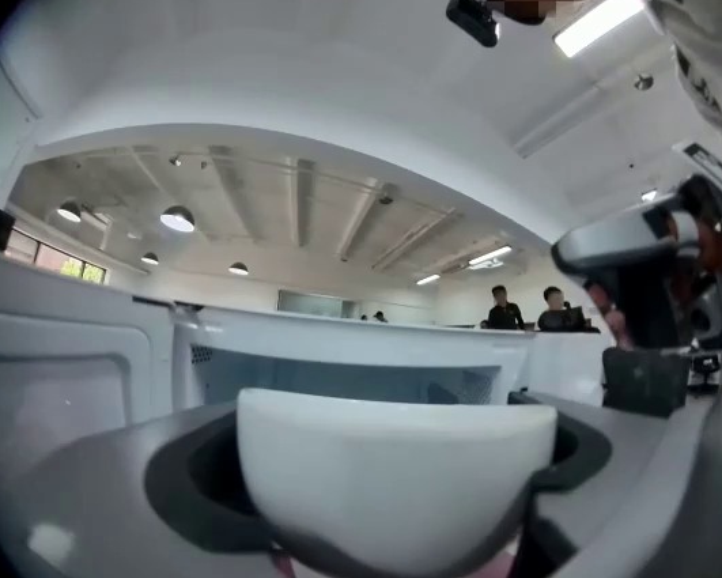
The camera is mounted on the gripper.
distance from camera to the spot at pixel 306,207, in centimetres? About 462.6 centimetres
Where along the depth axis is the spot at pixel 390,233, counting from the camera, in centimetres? About 511.7 centimetres
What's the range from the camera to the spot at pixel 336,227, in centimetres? About 539.2 centimetres
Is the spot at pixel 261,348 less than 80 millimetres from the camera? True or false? False
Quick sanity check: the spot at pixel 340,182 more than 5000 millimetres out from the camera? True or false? False
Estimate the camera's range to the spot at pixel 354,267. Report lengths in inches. About 253.1 inches
